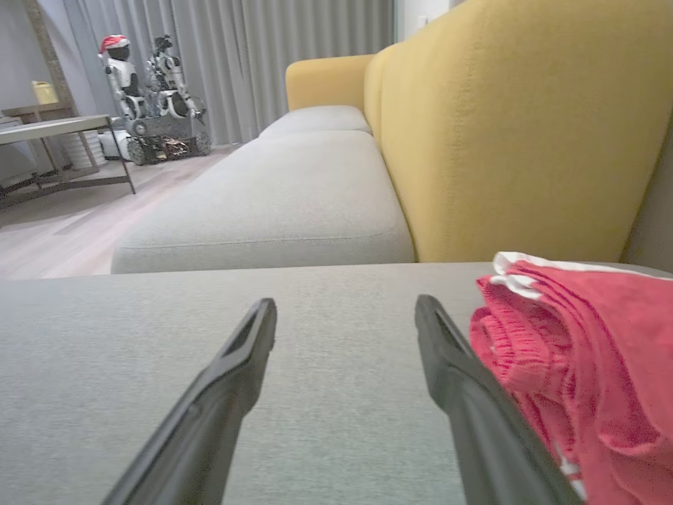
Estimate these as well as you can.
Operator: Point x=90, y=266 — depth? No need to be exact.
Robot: Around 1.33 m.
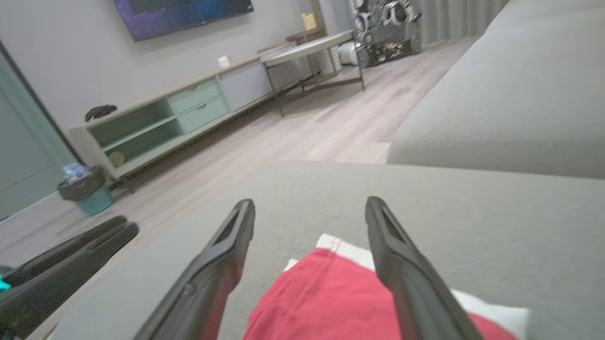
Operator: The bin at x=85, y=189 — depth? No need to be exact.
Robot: Around 1.70 m.
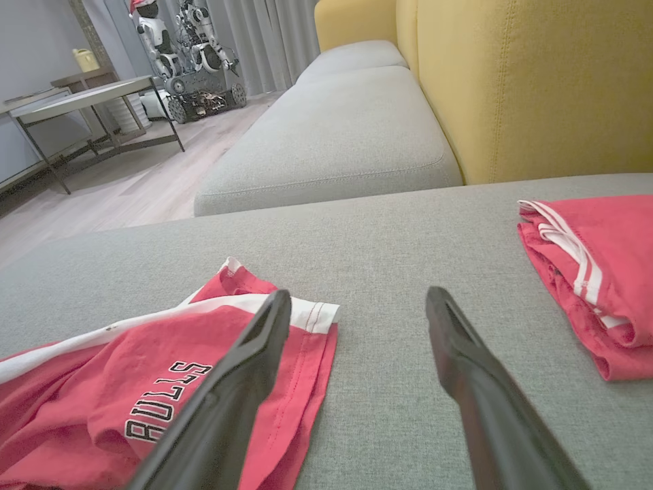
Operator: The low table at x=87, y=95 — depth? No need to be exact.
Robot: Around 2.03 m.
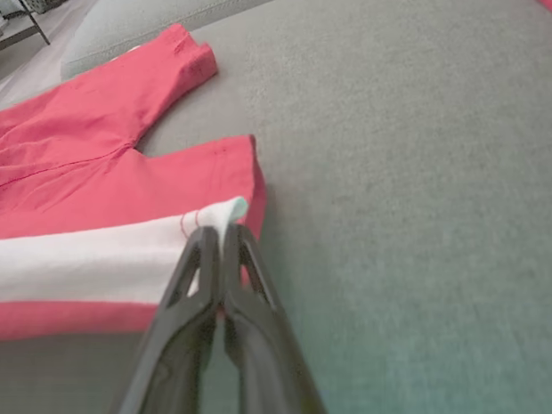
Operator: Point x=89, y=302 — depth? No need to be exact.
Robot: Around 0.13 m.
